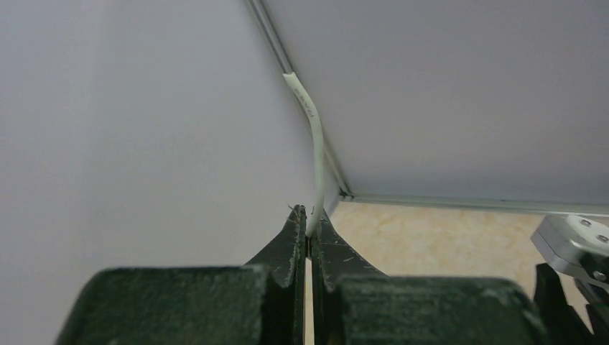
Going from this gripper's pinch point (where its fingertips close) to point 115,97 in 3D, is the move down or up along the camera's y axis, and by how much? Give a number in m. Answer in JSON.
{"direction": "up", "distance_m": 0.136}

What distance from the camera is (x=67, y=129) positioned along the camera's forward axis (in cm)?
43.2

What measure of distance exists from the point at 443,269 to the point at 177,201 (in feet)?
1.724

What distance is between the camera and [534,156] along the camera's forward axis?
0.618 m

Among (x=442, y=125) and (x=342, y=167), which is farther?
(x=342, y=167)

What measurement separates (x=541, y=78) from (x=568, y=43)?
2.47 inches

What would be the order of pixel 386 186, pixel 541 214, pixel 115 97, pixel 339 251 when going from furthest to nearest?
pixel 386 186 → pixel 541 214 → pixel 115 97 → pixel 339 251

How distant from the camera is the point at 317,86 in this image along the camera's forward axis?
30.61 inches

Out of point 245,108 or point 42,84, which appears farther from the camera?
point 245,108

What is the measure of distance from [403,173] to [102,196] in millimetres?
664

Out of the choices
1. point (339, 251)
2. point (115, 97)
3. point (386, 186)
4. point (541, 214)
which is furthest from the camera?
point (386, 186)

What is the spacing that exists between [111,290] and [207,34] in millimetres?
666

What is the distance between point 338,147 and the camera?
0.878m

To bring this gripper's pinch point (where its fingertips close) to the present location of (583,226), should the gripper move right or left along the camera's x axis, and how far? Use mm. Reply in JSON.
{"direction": "right", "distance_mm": 185}

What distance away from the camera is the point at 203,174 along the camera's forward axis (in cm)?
59.9

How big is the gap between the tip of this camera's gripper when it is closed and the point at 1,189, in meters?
0.447

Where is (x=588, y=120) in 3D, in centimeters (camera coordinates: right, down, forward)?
(48.5, -9.0, 53.3)

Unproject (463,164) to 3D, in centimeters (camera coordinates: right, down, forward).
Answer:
(35.5, -1.7, 71.2)

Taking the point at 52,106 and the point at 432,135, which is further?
the point at 432,135

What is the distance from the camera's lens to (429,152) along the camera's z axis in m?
0.738

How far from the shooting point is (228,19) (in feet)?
2.118

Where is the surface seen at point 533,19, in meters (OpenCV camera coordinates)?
(0.353, -0.240, 0.482)

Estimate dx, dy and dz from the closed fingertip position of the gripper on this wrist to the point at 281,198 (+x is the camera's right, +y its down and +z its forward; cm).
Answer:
(-7.0, 4.4, 61.9)

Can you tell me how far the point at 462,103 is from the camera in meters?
0.624

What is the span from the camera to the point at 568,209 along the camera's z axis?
61.6 cm

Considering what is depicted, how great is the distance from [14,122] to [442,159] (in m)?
0.769

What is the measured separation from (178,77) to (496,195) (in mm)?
727
